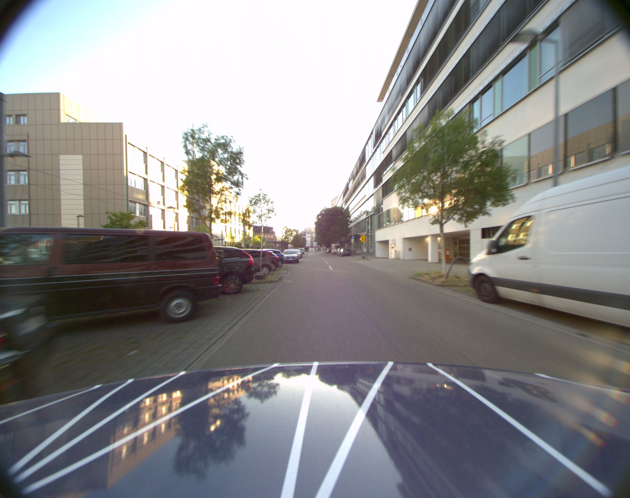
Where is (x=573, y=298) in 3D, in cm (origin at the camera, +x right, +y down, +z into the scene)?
(420, 76, 361)

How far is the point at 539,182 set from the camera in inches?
359

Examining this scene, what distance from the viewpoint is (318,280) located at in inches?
449

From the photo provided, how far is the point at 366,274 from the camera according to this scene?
13235 mm

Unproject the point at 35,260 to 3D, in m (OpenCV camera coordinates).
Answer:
(-4.40, 0.14, 3.46)

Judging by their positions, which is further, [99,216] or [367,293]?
[99,216]

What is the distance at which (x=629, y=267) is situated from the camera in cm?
295

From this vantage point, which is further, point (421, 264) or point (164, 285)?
point (421, 264)

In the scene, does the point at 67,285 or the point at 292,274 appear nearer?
the point at 67,285

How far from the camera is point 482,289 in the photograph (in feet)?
18.8

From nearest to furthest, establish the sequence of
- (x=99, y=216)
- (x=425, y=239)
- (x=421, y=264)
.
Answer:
1. (x=421, y=264)
2. (x=425, y=239)
3. (x=99, y=216)

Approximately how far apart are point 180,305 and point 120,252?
4.84 ft

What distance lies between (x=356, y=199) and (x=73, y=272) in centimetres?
5018

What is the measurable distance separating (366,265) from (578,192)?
1555 cm

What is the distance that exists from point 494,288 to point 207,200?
10278 millimetres

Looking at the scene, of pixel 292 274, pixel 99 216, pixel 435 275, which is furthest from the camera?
pixel 99 216

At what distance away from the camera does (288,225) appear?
48431 millimetres

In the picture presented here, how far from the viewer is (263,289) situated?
939 cm

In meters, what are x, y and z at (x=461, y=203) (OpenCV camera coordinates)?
(5.69, -1.86, 8.65)

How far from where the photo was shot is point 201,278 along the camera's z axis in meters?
4.81

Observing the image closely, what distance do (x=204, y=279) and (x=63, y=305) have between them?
2.25m

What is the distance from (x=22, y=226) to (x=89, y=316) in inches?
2052

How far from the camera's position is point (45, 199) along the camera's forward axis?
113ft
